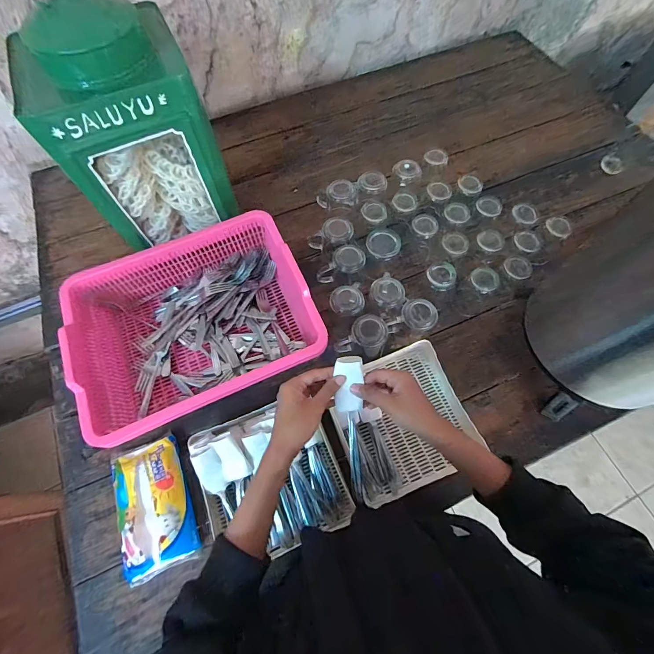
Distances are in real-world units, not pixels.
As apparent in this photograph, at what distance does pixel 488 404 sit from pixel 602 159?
0.677 metres

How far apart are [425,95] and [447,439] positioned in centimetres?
92.5

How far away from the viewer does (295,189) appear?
836 mm

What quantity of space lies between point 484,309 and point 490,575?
44.7cm

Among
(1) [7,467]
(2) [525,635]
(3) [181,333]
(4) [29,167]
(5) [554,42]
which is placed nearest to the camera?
(2) [525,635]

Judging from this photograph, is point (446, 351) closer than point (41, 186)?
Yes

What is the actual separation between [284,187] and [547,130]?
67.7 centimetres

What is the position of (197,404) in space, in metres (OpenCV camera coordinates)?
(-0.204, 0.121, 0.544)

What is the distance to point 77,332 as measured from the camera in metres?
0.567

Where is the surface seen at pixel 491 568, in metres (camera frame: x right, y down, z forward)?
(0.187, 0.272, 0.398)

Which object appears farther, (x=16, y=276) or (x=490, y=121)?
(x=16, y=276)

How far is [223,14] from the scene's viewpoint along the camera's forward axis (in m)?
0.754

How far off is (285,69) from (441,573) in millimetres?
1164

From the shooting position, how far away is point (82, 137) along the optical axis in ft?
1.555

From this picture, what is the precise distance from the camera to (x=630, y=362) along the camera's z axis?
0.431 m

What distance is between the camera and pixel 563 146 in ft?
2.755

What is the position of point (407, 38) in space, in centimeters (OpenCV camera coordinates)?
(24.0, -85.5, 97.9)

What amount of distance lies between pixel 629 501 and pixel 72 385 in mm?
1629

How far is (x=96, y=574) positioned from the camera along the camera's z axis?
0.538 meters

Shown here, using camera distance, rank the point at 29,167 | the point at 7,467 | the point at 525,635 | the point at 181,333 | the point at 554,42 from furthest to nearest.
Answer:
the point at 7,467 → the point at 554,42 → the point at 29,167 → the point at 181,333 → the point at 525,635

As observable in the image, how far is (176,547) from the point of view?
523 mm

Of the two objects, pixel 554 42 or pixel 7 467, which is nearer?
pixel 554 42

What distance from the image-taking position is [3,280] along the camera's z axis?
1.164 metres
